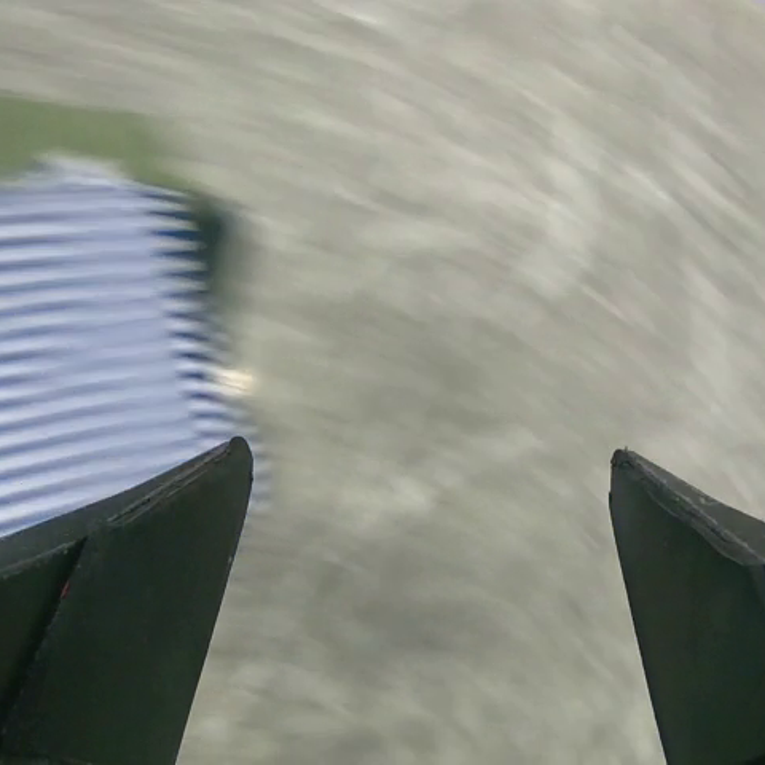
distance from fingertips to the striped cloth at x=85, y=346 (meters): 0.251
